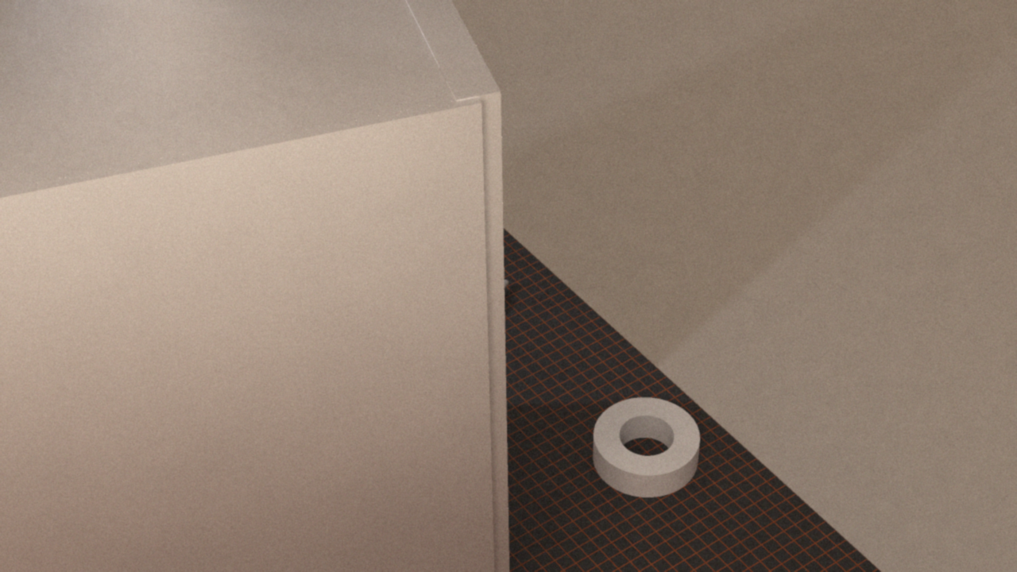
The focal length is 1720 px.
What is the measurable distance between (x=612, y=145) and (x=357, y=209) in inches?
87.22

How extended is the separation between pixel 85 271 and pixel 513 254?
1.961 feet

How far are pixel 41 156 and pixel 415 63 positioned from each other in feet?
0.425

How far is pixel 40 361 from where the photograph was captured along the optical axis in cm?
59.3

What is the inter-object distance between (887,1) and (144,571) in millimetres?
2626

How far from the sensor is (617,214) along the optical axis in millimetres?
2659

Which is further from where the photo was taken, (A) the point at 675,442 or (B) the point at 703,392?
(B) the point at 703,392

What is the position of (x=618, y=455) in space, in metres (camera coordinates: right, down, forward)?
(0.063, 0.098, 0.993)

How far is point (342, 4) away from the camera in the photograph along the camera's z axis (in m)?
0.625

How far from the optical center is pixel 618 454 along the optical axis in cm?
99.4

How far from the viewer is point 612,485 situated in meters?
0.999

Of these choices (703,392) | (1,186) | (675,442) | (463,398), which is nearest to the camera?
(1,186)

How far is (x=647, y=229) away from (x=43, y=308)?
2.088 metres

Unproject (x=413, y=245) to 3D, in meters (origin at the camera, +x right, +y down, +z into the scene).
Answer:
(-0.034, -0.014, 0.611)

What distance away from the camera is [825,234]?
2618 mm

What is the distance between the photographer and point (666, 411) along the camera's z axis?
101.9cm

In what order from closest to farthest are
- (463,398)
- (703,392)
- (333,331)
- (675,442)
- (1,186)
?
(1,186) < (333,331) < (463,398) < (675,442) < (703,392)

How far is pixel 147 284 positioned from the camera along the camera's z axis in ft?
1.920

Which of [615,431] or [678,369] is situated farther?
[678,369]

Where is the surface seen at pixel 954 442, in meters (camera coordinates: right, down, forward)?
(0.595, 0.208, 2.300)

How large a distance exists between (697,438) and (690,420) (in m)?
0.014

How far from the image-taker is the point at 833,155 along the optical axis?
108.76 inches

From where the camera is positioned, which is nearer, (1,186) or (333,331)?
(1,186)
